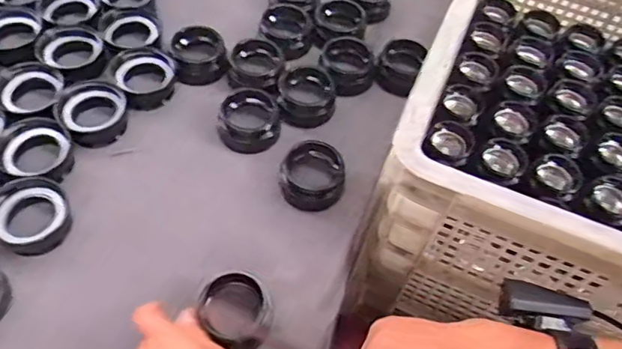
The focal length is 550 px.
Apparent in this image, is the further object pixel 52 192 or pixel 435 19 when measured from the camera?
pixel 435 19

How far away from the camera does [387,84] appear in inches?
25.27

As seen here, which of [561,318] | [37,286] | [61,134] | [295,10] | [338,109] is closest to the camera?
[561,318]

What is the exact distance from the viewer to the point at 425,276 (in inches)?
23.40

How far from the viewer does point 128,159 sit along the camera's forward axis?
0.581m

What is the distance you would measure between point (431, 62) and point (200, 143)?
0.259 meters

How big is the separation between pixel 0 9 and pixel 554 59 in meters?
0.725

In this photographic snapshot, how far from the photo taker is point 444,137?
28.38 inches

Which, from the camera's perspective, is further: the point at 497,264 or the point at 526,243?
the point at 497,264

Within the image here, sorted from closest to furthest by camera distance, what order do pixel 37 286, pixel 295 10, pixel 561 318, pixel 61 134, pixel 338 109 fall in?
1. pixel 561 318
2. pixel 37 286
3. pixel 61 134
4. pixel 338 109
5. pixel 295 10

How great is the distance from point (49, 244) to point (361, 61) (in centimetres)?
38.8

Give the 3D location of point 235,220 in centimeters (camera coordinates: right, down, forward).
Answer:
(-7.7, 4.7, 56.2)

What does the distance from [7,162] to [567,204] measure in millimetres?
620

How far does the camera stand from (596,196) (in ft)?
2.204

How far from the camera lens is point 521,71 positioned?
2.525ft

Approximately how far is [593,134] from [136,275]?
1.922ft

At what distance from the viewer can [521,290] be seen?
46.4 cm

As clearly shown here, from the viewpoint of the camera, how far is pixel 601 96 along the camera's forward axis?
74.4 centimetres

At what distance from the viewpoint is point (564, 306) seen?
1.491 feet

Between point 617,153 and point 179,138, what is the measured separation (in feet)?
1.784

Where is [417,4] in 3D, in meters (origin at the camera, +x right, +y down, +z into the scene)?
(0.145, -0.231, 0.749)

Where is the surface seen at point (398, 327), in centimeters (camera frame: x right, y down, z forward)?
(6.6, 11.6, 41.9)

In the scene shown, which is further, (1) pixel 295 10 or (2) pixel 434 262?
(1) pixel 295 10
